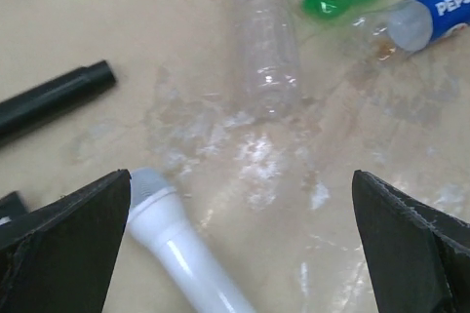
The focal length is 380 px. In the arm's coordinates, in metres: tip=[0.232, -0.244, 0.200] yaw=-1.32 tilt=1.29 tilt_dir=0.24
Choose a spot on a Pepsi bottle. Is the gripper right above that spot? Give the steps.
Pepsi bottle: at (440, 7)
Where the gripper would land: (241, 244)
Gap right in the picture ≈ 0.182 m
Gap up in the picture ≈ 0.203 m
Picture right, in the arm's axes = (cos(yaw), sin(yaw)) = (cos(-1.32), sin(-1.32)) = (0.248, -0.969)
Picture up, in the arm's axes = (-sin(yaw), cos(yaw)) = (0.969, 0.248)
Move = gap right * picture right + gap up * picture up = 0.182 * (0.248, -0.969) + 0.203 * (0.969, 0.248) = (0.242, -0.126) m
Goal = tip + move = (0.232, -0.244) + (0.242, -0.126) = (0.474, -0.370) m
Distance to move = sqrt(0.242^2 + (-0.126)^2) = 0.273 m
Lined up (within 0.02 m)? 0.273 >= 0.02, so no
